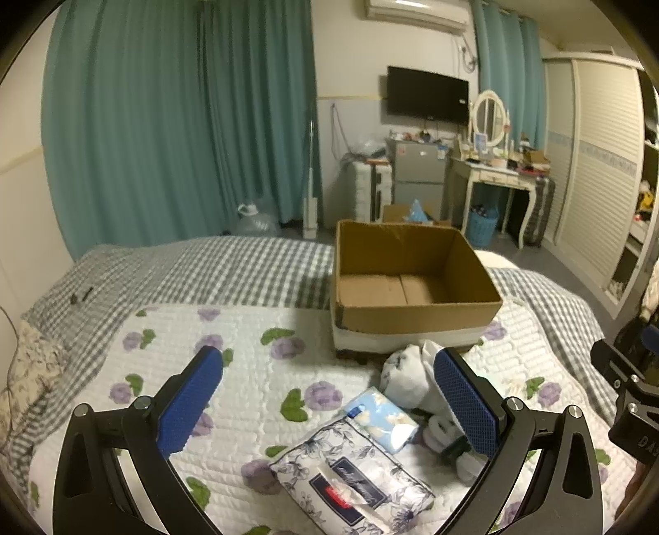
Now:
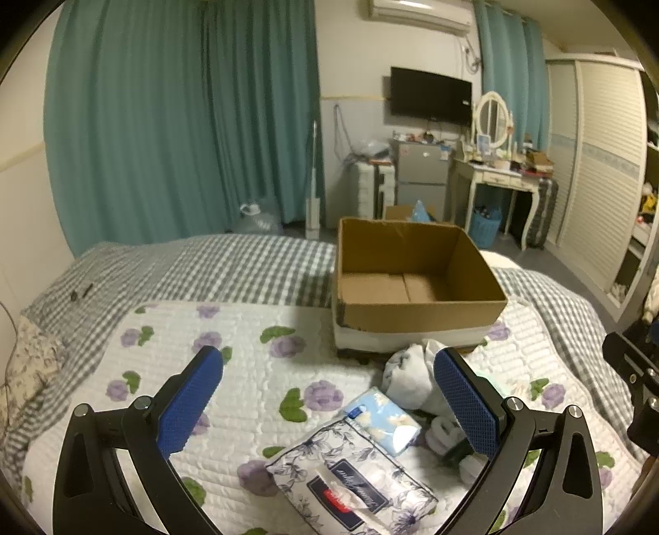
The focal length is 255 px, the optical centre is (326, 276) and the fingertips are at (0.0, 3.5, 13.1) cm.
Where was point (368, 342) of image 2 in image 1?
[367, 343]
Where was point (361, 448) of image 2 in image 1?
[360, 446]
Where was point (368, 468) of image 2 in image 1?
[367, 466]
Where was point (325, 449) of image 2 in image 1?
[326, 448]
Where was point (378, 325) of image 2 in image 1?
[376, 327]
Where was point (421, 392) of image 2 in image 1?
[418, 391]
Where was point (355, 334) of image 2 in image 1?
[353, 336]
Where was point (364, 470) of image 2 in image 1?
[363, 467]
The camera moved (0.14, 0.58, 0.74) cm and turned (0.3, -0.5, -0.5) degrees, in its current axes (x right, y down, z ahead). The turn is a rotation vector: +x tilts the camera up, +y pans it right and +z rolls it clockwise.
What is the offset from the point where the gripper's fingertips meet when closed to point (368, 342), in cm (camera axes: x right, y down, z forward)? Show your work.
Match in image 1: (367, 343)
Lens distortion: small
Corrected for the turn = (367, 343) rotated by (-0.3, 0.5, 0.5) degrees = (369, 345)
Parallax in y = 345 - 342 = 3 px, too small to triangulate
Estimated depth: about 29.3 cm
Right of the camera: about 4.9 cm
Down from the camera: about 7.8 cm
Offset = (right, down, depth) - fingertips = (4.9, 7.8, 29.3) - (0.0, 3.5, 13.1) = (4.9, 4.3, 16.2) cm
Would closing now pinch that exact spot? no
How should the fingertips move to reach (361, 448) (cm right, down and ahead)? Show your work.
Match in image 1: (360, 446)
Lens distortion: too large to triangulate
Estimated depth: about 16.3 cm
Right of the camera: about 2.6 cm
Down from the camera: about 13.3 cm
Offset = (right, down, depth) - fingertips = (2.6, 13.3, 16.3) - (0.0, 3.5, 13.1) = (2.6, 9.8, 3.2) cm
Would closing now pinch that exact spot? no
